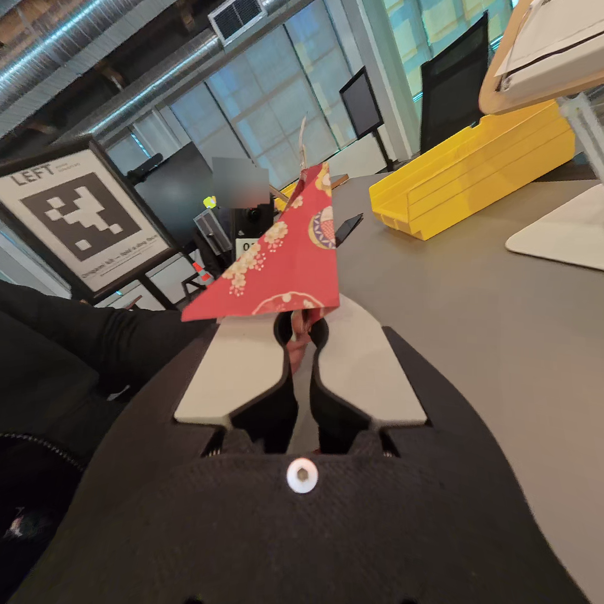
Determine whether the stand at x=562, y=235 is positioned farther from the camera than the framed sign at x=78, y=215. no
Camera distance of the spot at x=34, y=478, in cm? 21.8 cm
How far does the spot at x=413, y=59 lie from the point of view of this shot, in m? 4.428 m
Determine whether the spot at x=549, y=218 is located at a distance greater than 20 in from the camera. no
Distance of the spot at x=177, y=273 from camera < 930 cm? yes
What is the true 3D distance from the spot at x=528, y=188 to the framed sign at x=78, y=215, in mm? 893 mm
